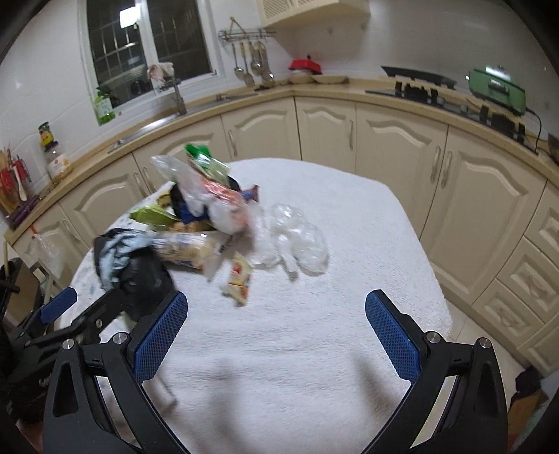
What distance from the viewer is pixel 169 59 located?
1.02m

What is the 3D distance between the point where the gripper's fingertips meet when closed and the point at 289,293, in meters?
0.08

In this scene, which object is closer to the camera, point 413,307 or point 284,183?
point 413,307

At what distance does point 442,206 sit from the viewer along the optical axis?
64.1cm

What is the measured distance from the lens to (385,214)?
256 millimetres

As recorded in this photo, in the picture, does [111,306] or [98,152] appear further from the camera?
[98,152]

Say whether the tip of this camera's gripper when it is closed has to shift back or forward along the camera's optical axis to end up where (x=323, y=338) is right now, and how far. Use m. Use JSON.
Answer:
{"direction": "forward", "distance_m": 0.034}

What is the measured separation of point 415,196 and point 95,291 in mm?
1016

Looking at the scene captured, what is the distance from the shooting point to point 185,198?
0.787 feet

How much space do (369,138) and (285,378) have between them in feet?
3.01

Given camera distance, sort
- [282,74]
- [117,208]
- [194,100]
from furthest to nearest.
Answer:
[282,74] → [194,100] → [117,208]

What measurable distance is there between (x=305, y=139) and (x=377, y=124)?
492 millimetres

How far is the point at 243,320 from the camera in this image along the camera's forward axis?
190 millimetres

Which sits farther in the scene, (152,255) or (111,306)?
(152,255)

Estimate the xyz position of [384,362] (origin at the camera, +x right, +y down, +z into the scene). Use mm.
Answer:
(90, 108, 133)

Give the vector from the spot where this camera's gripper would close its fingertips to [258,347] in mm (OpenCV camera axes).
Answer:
(-15, 66, 37)

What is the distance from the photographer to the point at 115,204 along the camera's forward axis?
78.0 centimetres

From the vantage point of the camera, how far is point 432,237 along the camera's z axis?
2.448ft

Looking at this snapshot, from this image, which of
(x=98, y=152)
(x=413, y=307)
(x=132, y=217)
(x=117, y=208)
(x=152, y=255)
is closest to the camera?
(x=413, y=307)

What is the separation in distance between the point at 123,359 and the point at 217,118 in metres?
1.01

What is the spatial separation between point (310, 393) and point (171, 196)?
309 millimetres

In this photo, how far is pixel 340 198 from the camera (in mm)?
310

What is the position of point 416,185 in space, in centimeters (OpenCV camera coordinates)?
(56.9, -17.3, 71.3)

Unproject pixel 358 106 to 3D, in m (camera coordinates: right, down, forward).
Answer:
(0.353, -0.513, 0.747)

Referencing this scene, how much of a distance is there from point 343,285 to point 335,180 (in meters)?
0.21

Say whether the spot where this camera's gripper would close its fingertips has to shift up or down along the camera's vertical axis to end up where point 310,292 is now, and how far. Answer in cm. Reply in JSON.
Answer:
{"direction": "down", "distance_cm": 2.5}

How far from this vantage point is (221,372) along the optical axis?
15.0 cm
